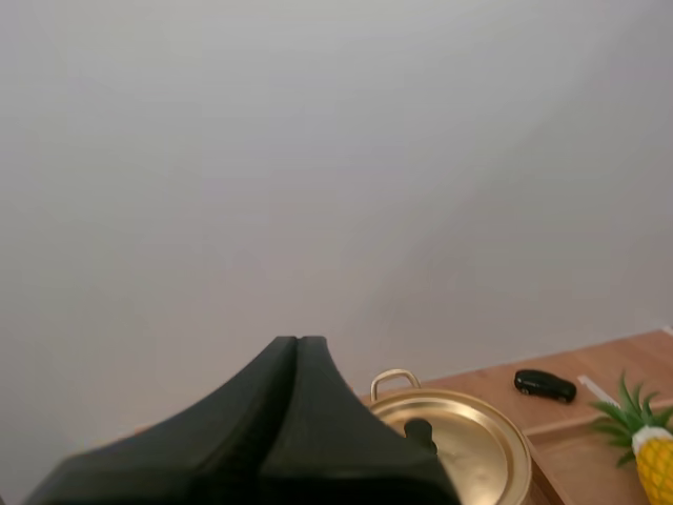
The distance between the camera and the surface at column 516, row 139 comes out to 48.6 cm.
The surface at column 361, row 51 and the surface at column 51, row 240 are 41.7 cm apart.
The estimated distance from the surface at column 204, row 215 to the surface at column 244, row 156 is 8.4 cm.
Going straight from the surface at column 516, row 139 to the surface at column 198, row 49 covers 37.4 cm.
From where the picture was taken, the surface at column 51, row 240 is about 47.3 cm away.
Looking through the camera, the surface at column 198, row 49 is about 43.1 cm away.
